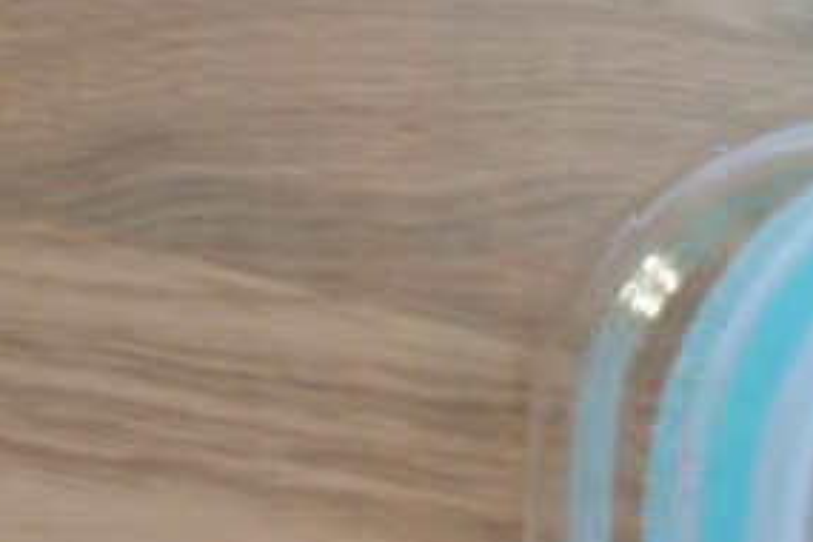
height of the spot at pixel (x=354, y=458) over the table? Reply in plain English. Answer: It's 0.0 centimetres up.
